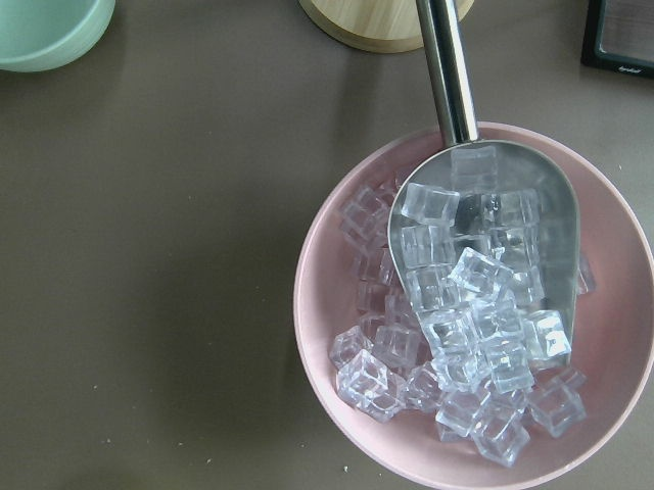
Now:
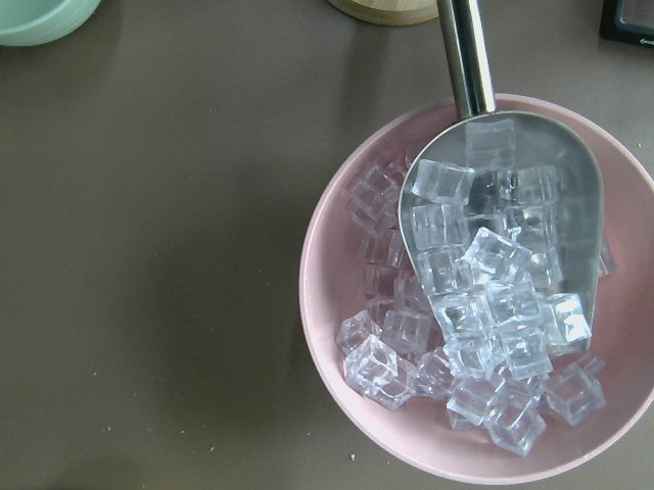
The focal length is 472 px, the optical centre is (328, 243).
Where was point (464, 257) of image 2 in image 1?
[450, 276]
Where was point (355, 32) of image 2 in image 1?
[348, 58]
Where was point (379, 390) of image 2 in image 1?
[370, 403]
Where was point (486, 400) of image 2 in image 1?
[472, 413]
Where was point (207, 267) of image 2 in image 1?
[206, 284]
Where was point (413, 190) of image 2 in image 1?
[402, 211]
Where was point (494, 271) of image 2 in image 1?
[478, 289]
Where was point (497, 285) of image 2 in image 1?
[481, 302]
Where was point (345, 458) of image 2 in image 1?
[339, 470]
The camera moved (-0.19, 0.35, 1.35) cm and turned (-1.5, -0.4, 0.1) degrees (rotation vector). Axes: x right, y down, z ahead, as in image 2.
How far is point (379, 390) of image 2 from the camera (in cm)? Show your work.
In image 1: (370, 403)
Lens distortion: small
Corrected for the turn = (370, 403) rotated by (1.5, 0.4, -0.1) degrees = (373, 389)
Parallax in x = 373 - 379 = -6 px, too small to triangulate
Depth by eye ≈ 27.2 cm
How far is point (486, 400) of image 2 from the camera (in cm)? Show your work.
In image 1: (472, 413)
Lens distortion: small
Corrected for the turn = (472, 413) rotated by (1.5, 0.4, -0.1) degrees = (475, 399)
Parallax in x = 475 - 486 = -11 px
Pixels from centre = 475 - 328 = 147 px
Depth = (focal length × move right - pixels from centre × move ahead) / parallax = (472 × (-0.19) - 147 × 1.35) / (-11) = (-89.68 - 198.45) / (-11) = -288.13 / (-11) = 26.2 cm
